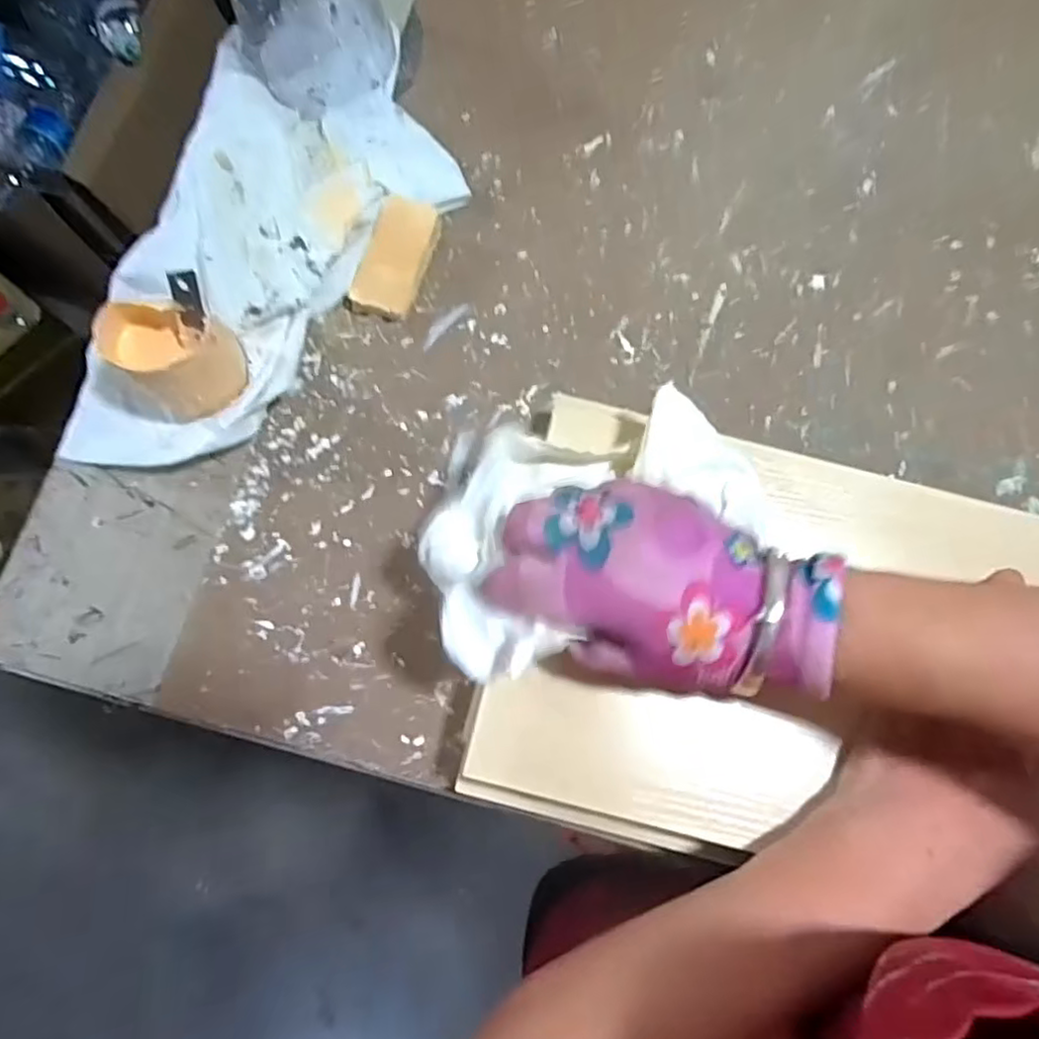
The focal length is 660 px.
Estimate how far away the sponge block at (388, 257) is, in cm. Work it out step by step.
Edges: (418, 202), (374, 314)
Real size ≈ 7.5 cm
Size in the image = √((418 - 374)² + (314 - 202)²) = 120 px
Distance = focal length · real size / size in the image = 660 · 7.5 / 120 = 41.2 cm
